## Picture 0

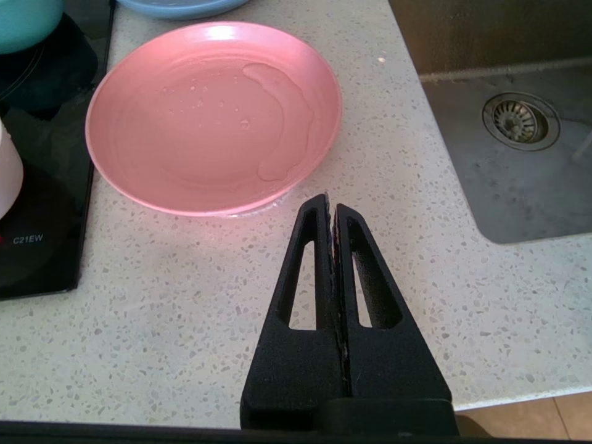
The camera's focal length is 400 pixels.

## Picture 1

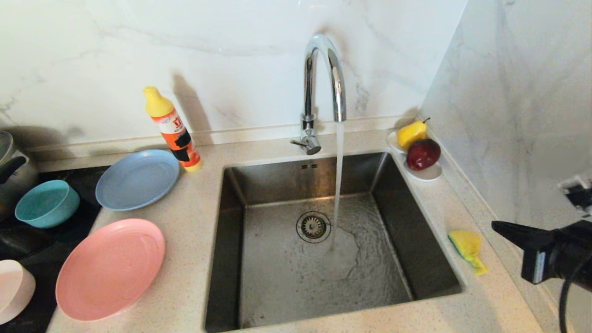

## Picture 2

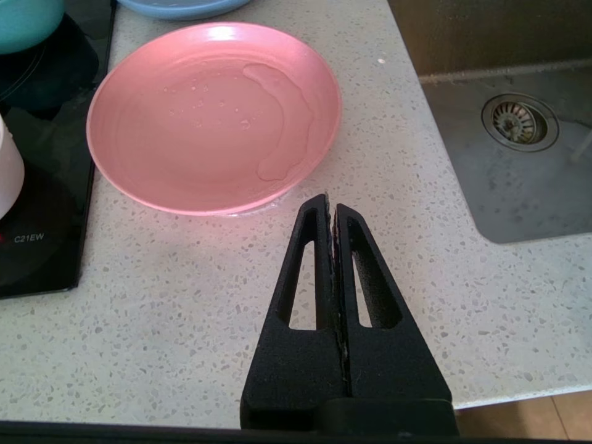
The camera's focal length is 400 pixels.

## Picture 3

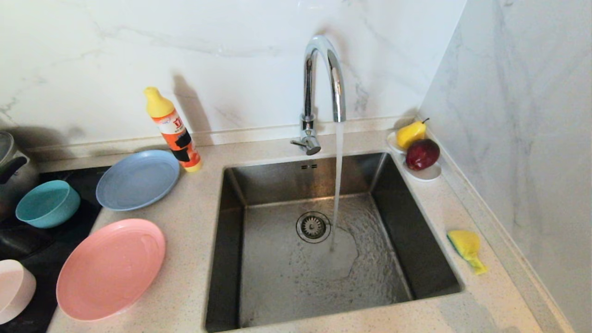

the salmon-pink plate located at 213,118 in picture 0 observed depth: 355 mm.
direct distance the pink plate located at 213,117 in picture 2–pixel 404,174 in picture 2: 173 mm.
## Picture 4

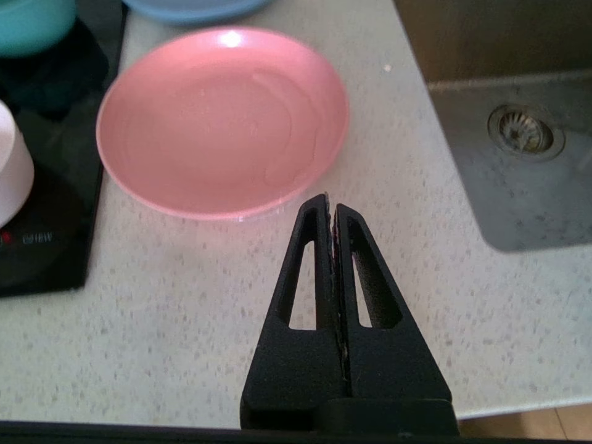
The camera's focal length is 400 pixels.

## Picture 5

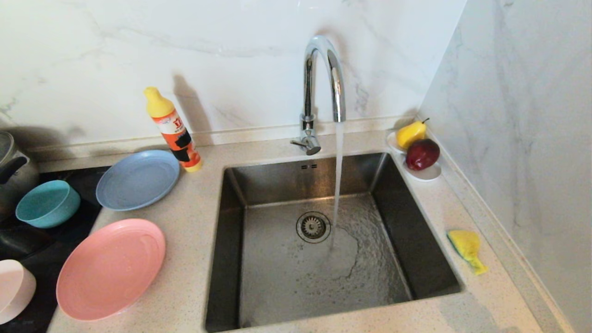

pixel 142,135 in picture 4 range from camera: 342 mm.
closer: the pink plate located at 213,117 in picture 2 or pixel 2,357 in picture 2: Pixel 2,357 in picture 2.
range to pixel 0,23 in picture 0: 362 mm.
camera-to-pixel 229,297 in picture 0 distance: 276 mm.
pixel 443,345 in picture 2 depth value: 257 mm.
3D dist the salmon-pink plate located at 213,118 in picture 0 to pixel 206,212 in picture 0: 129 mm.
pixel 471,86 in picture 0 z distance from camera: 646 mm.
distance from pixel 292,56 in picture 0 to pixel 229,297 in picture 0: 227 mm.
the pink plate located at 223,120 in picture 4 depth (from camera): 361 mm.
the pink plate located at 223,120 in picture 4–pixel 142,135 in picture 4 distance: 71 mm.
